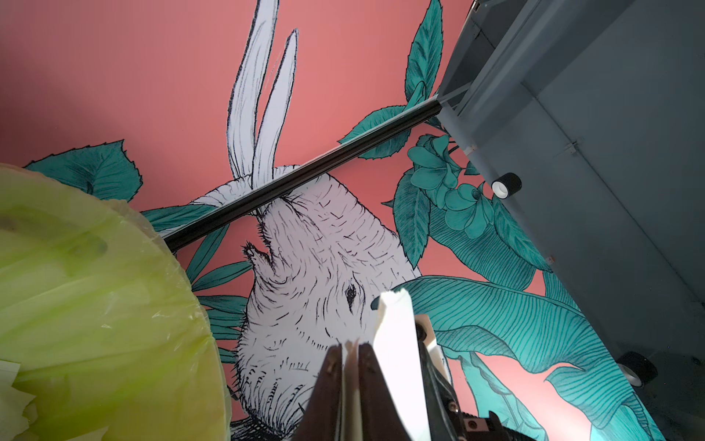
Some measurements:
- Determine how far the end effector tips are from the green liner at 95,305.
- 0.291 metres.
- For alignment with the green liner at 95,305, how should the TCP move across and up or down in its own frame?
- Left by 0.247 metres / down by 0.098 metres.
